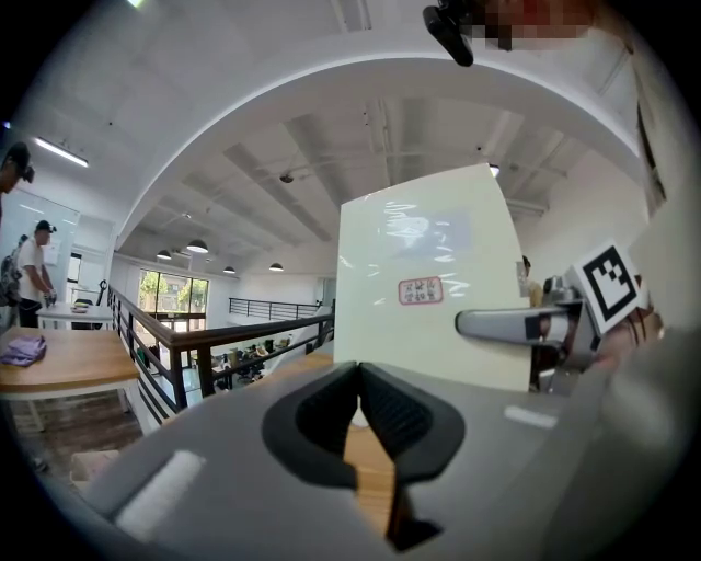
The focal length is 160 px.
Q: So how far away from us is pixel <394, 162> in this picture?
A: I'd say 85.9 in.
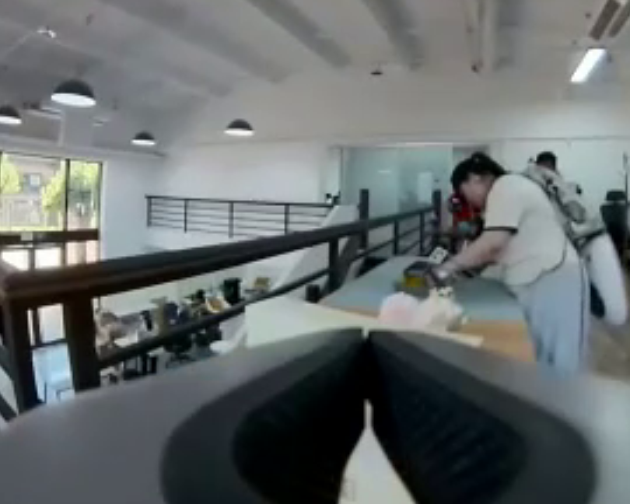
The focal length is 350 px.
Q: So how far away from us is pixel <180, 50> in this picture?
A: I'd say 184.6 in.
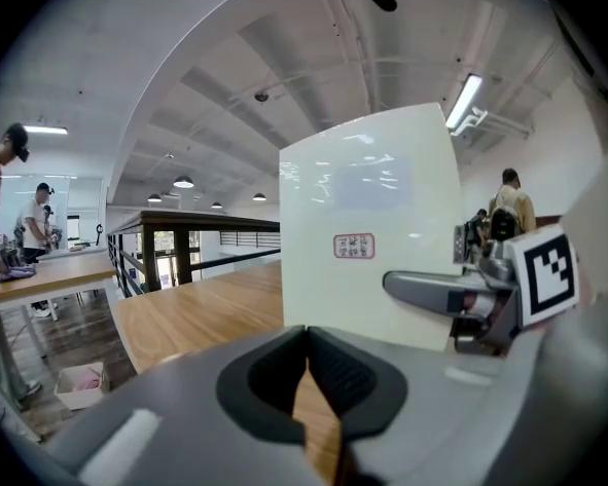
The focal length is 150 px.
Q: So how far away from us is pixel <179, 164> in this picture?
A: I'd say 155.9 in.
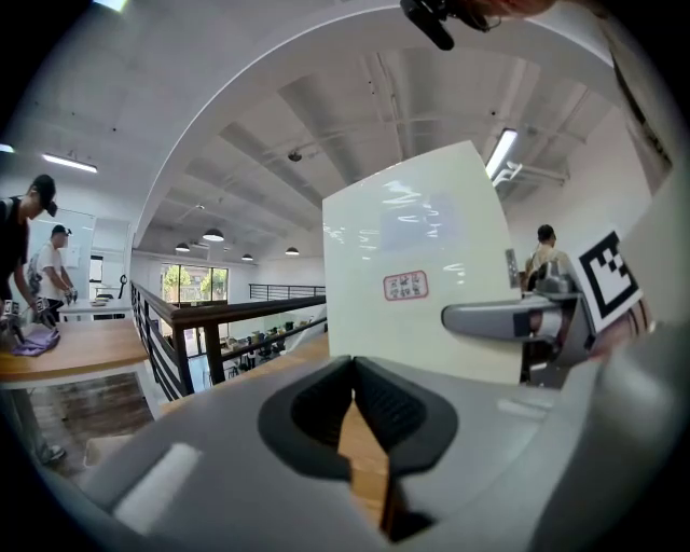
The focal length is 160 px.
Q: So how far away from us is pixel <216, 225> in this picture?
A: I'd say 184.2 in.
